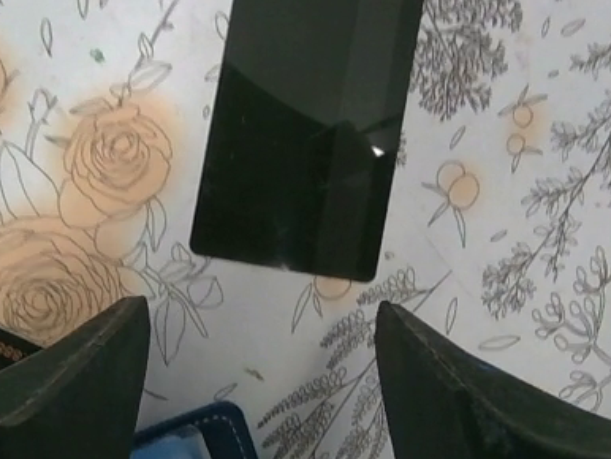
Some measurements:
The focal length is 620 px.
<question>Tell me which of point <56, 238> and point <540, 76> sits nearer to the lens. Reply in plain English.</question>
<answer>Of the two, point <56, 238> and point <540, 76>, the one nearest the camera is point <56, 238>.</answer>
<question>How much distance separates the camera from point <160, 38>? Report lengths in cm. Reply in plain English.</question>
<answer>In this image, the depth of point <160, 38> is roughly 16.0 centimetres.</answer>
<question>Point <141, 171> vs point <523, 413>: is the first one farther from the camera?</question>
<answer>Yes.</answer>
<question>Tell me the distance from the viewpoint to point <600, 303>. Report lengths in cm. Reply in plain English.</question>
<answer>The z-distance from the camera to point <600, 303> is 20.1 centimetres.</answer>
<question>Point <141, 171> to point <523, 413>, how far? Report lengths in cm. Reply in plain English.</question>
<answer>The direct distance between point <141, 171> and point <523, 413> works out to 11.2 centimetres.</answer>
<question>Tell me the distance between the camera and point <455, 83>. Report lengths in cm. Reply in plain English.</question>
<answer>The depth of point <455, 83> is 18.5 centimetres.</answer>
<question>How far is point <600, 303> from point <540, 76>? Report lengths in cm. Reply in plain English.</question>
<answer>Measured point to point, point <600, 303> and point <540, 76> are 7.4 centimetres apart.</answer>
